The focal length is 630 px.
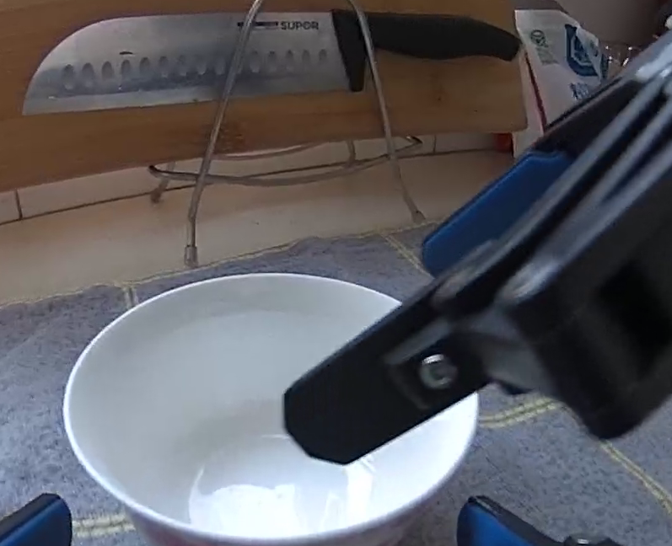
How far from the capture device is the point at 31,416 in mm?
217

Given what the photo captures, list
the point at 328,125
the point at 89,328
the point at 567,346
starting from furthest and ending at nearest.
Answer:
1. the point at 328,125
2. the point at 89,328
3. the point at 567,346

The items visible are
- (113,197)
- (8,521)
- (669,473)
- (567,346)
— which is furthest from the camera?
(113,197)

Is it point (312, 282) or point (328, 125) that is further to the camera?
point (328, 125)

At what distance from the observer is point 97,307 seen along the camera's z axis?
0.280 metres

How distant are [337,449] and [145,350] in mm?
98

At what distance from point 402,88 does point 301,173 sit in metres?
0.107

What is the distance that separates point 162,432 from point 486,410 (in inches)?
4.91

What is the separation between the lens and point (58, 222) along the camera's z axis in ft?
1.245

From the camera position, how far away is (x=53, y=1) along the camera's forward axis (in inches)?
11.31

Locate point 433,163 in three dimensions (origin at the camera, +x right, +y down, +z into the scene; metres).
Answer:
(0.078, -0.087, 0.491)

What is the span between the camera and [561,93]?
1.484ft

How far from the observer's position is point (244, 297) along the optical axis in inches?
8.22

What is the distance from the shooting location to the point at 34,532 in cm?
10.3

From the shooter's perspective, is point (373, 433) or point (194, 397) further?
point (194, 397)

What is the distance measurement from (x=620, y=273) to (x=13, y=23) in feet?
1.046

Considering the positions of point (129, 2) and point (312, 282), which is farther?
point (129, 2)

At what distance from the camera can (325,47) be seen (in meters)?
0.344

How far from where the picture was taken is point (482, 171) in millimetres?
484

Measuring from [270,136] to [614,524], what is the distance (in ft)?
0.849

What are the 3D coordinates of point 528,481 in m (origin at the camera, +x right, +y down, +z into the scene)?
(0.069, 0.071, 0.206)

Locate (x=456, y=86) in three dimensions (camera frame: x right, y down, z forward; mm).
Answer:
(79, -121, 390)
